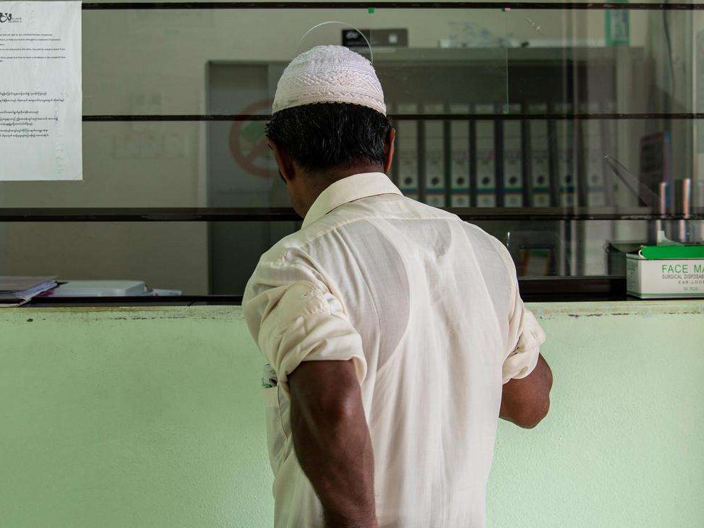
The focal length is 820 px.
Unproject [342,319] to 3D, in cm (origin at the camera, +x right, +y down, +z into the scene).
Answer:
(-1, 7, 103)

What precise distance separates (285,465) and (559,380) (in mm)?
782

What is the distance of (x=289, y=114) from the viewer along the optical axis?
1.21 metres

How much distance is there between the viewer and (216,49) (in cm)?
190

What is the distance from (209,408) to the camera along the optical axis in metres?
1.71

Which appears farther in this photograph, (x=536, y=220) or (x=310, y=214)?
(x=536, y=220)

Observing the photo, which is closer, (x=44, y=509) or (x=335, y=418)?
(x=335, y=418)

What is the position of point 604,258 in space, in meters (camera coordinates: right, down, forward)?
(0.60, -0.01, 1.95)

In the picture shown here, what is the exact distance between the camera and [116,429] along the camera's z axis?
1720mm

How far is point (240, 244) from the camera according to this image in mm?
2029

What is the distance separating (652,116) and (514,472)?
87 centimetres

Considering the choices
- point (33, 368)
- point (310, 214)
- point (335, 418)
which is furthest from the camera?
point (33, 368)

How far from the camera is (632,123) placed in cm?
191

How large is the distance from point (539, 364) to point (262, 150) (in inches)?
34.9

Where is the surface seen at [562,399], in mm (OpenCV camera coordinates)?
(439, 279, 1736)

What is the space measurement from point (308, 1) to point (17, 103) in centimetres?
69

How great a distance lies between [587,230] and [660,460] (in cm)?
53

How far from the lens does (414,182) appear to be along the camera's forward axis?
200 centimetres

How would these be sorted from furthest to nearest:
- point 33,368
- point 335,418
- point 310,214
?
point 33,368
point 310,214
point 335,418

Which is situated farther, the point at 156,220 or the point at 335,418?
the point at 156,220

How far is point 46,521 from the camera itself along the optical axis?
5.68ft

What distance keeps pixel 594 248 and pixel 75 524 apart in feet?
4.22

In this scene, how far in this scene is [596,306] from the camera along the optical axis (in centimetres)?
173
